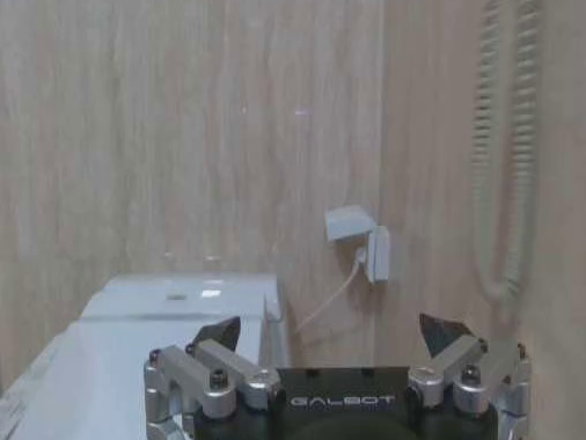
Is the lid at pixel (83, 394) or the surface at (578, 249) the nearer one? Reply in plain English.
the surface at (578, 249)
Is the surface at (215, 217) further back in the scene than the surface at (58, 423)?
yes
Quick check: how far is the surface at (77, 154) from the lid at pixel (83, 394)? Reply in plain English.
Looks like 54.9 centimeters.
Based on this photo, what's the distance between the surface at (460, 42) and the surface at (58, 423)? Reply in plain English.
Best guess: 73.0 centimeters.
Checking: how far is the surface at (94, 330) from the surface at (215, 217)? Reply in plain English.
Straight line: 37.4 centimeters.
